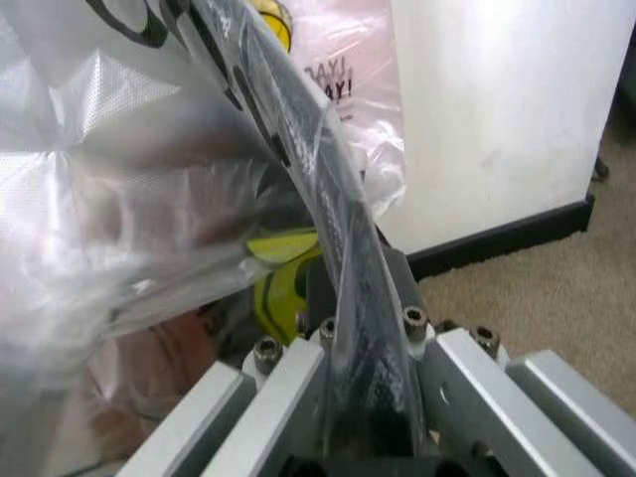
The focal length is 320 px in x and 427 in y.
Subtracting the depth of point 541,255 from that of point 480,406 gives -49.4 centimetres.
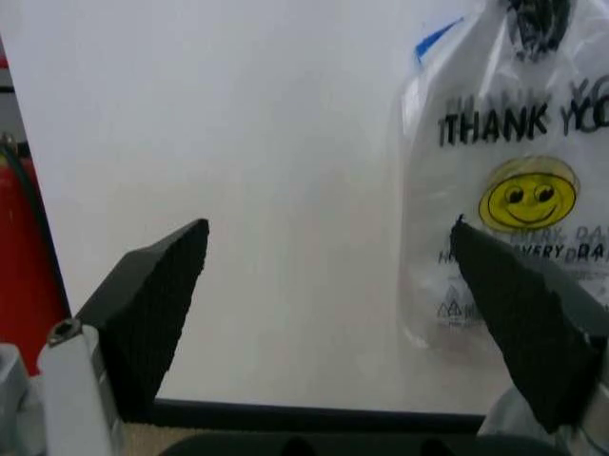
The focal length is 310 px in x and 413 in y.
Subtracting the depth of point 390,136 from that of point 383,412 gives 12.0 centimetres.
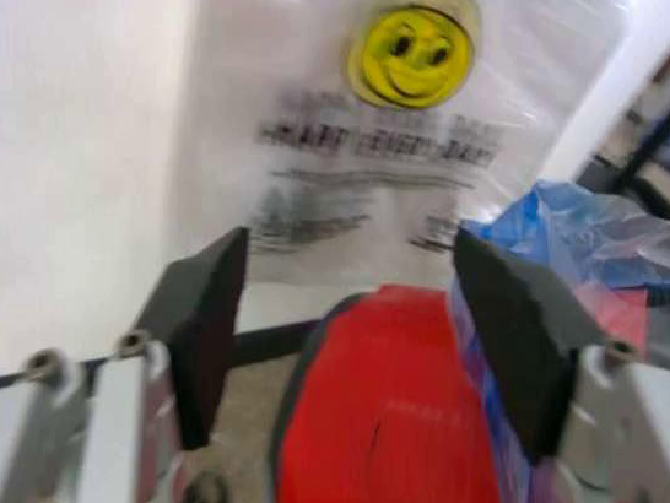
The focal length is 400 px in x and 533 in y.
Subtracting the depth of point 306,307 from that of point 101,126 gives -26.0 centimetres.
